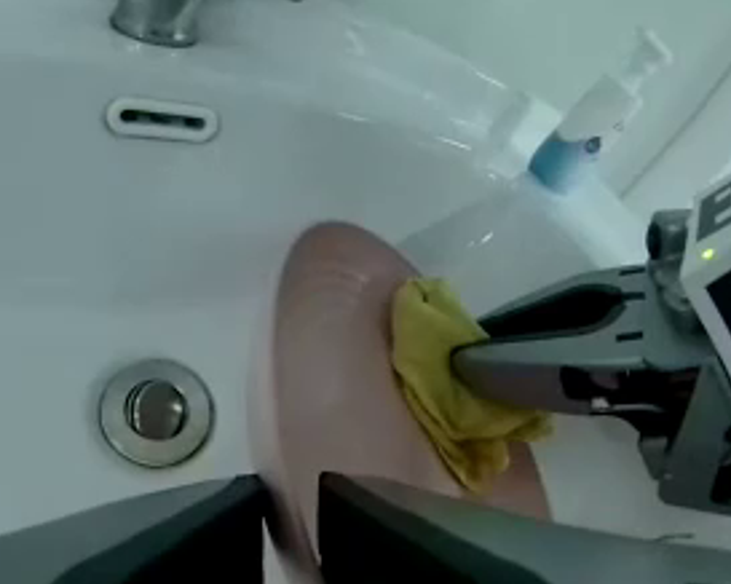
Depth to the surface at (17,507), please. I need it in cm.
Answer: 13.1
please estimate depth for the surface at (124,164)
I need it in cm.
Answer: 16.9
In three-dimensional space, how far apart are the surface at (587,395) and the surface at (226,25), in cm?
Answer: 28.3
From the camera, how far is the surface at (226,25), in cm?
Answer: 21.2
